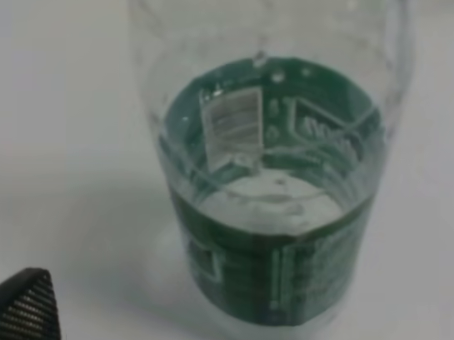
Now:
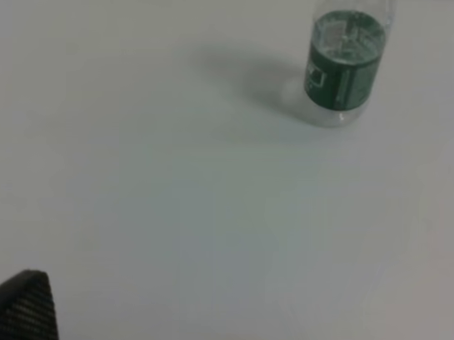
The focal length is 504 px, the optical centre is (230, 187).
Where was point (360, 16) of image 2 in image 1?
out of view
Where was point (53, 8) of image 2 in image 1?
out of view
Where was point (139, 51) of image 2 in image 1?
out of view
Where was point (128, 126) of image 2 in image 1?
out of view
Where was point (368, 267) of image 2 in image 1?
out of view
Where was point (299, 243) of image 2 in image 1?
out of view
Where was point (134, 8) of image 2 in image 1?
out of view
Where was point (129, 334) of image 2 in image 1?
out of view
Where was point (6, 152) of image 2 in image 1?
out of view
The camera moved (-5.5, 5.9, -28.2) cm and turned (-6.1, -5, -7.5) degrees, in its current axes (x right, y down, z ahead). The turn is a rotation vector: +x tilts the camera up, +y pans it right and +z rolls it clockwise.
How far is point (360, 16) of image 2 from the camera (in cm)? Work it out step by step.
Match in image 1: out of view, so can't triangulate
Depth by eye ≈ 35.2 cm
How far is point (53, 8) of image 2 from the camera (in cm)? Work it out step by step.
Match in image 1: out of view, so can't triangulate
Depth by eye ≈ 50.5 cm
